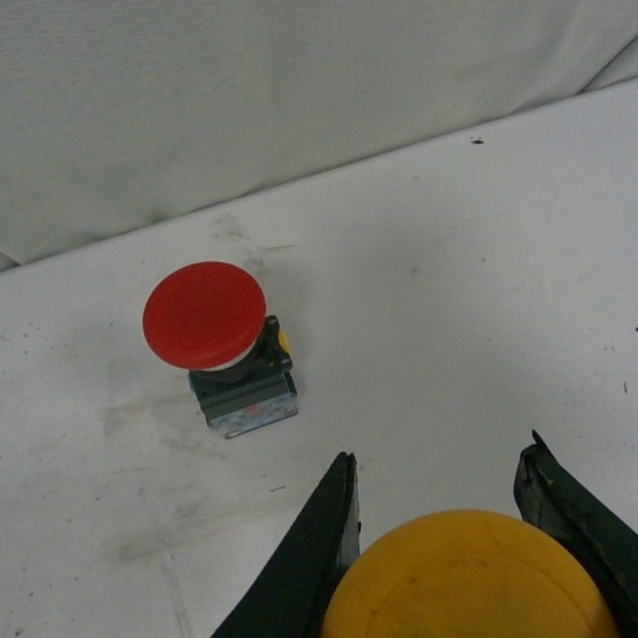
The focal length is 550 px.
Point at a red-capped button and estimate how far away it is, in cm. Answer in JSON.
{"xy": [205, 309], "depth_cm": 17.0}
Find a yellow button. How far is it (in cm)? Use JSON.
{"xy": [468, 583], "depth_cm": 6.3}
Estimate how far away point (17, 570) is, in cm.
20.4
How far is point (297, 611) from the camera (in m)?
0.064
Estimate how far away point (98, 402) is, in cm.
23.5
